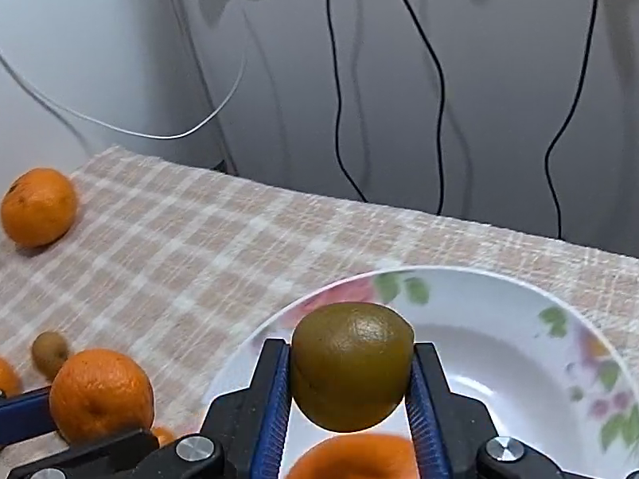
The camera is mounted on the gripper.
<question>Where would the plate at pixel (531, 358) land, bottom or top, once the image is given a quarter-turn counterclockwise?</question>
<answer>top</answer>
<question>Suppose you trimmed away the left half of the picture. Would most of the plate at pixel (531, 358) remain?</question>
<answer>yes</answer>
